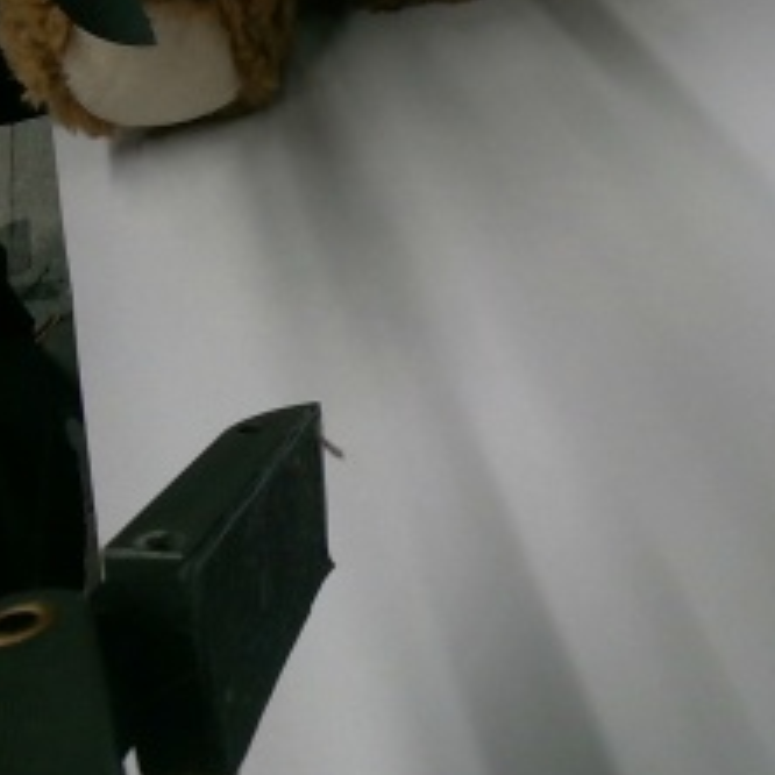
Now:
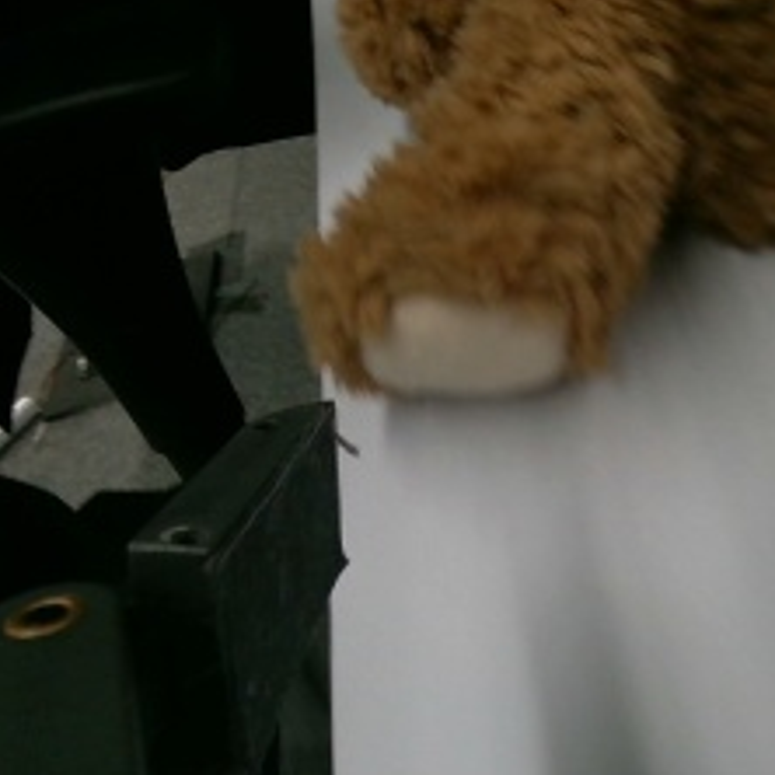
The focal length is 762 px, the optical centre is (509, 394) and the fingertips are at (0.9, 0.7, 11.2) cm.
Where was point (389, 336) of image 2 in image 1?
[81, 52]
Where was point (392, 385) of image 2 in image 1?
[106, 117]
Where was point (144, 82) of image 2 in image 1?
out of view
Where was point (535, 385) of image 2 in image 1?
[222, 108]
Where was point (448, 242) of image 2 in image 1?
out of view
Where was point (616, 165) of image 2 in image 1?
out of view
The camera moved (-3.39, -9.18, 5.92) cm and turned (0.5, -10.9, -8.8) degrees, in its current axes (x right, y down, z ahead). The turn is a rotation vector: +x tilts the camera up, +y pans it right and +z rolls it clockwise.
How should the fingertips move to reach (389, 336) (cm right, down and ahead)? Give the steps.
Same point in image 1: (81, 52)
Lens distortion: small
Without the rotation = (81, 52) rotated by (-0.5, 10.9, 8.8) degrees = (306, 39)
Disparity in y = 39 − 336 = -297 px
Pixels from centre = 39 − 394 = -355 px
Depth = (focal length × move down − pixels from centre × move ahead) / disparity = (762 × (-9.18) − (-355) × 5.92) / (-297) = (-6995.16 − (-2101.6)) / (-297) = -4893.56 / (-297) = 16.5 cm
Right of the camera = (x − centre x) × depth / focal length = (389 − 509) × 16.5 / 762 = -2.6 cm
Down from the camera = (y − centre y) × depth / focal length = (336 − 394) × 16.5 / 762 = -1.3 cm
From the fingertips = (right, down, depth) − fingertips = (-2.6, -1.3, 16.5) − (0.9, 0.7, 11.2) = (-3.5, -2.0, 5.3) cm
Between the fingers? no
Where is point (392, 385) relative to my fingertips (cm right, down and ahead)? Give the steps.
Same point in image 1: (106, 117)
Lens distortion: small
Without the rotation = (106, 117) rotated by (-0.5, 10.9, 8.8) degrees = (319, 100)
Disparity in y = 100 − 385 = -285 px
Pixels from centre = 100 − 394 = -294 px
Depth = (focal length × move down − pixels from centre × move ahead) / disparity = (762 × (-9.18) − (-294) × 5.92) / (-285) = (-6995.16 − (-1740.48)) / (-285) = -5254.68 / (-285) = 18.4 cm
Right of the camera = (x − centre x) × depth / focal length = (392 − 509) × 18.4 / 762 = -2.8 cm
Down from the camera = (y − centre y) × depth / focal length = (385 − 394) × 18.4 / 762 = -0.2 cm
From the fingertips = (right, down, depth) − fingertips = (-2.8, -0.2, 18.4) − (0.9, 0.7, 11.2) = (-3.7, -0.9, 7.2) cm
Between the fingers? no
